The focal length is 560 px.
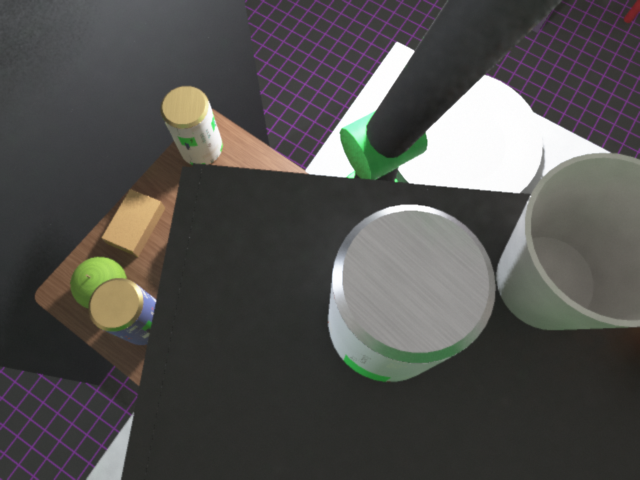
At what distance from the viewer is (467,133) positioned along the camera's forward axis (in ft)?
2.88

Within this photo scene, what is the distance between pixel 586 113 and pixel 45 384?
1.80 meters

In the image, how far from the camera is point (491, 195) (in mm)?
382

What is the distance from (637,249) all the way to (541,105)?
162.0cm

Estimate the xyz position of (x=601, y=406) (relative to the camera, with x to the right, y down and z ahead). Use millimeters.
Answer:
(171, 101, 337)

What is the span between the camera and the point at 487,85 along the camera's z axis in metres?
0.89

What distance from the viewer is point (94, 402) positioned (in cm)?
148.9

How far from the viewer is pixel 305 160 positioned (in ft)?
5.65

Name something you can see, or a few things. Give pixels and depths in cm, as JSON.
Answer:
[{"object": "can", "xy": [192, 125], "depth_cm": 74.9}, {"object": "cup", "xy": [577, 247], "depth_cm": 36.3}]

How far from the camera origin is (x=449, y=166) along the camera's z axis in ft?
2.82

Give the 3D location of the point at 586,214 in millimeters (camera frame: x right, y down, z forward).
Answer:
(161, -15, 336)

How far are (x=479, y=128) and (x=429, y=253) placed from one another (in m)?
0.69

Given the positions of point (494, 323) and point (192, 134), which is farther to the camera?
point (192, 134)

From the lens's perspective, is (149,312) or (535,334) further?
(149,312)

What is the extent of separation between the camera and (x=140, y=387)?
13.37 inches

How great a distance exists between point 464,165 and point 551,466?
0.60 metres

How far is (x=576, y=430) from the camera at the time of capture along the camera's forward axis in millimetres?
333
